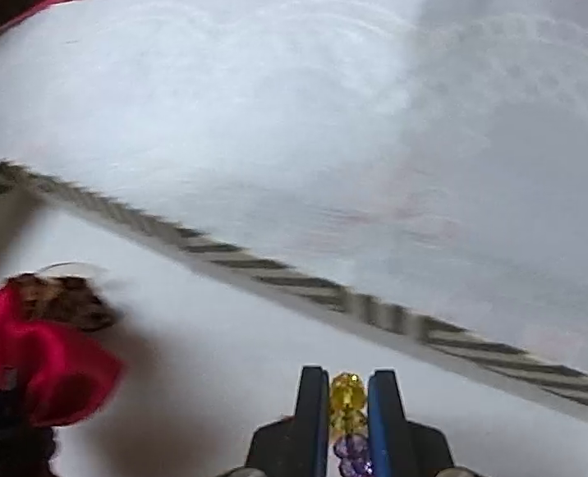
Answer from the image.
Q1. What depth does the camera see the surface at 251,241 at?
A1. 8.1 inches from the camera.

Q2. Can you see whether the surface at 130,36 or the red bow at 34,359 is farther from the camera?
A2. The surface at 130,36 is deeper.

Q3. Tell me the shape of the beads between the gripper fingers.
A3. They are roundish.

Q4. How far into the scene is the point at 404,330, counting from the camera?
A4. 6.3 inches, roughly.

Q5. Camera-to-surface at 140,291 range?
A5. It's 8.6 inches away.

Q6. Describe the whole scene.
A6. Two dark gripper fingers at the bottom of the view have translucent yellow and purple beads between them. A broad whitish item with a dark-and-light striped edge fills much of the upper part, above a plain white surface. At the left are a glossy red ribbon-like object and something brown and mottled.

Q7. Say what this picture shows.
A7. A dark gripper holds a string of yellow and purple beads above a white surface, with a large white item with a striped edge beyond it and a shiny red ribbon-like object at the left.

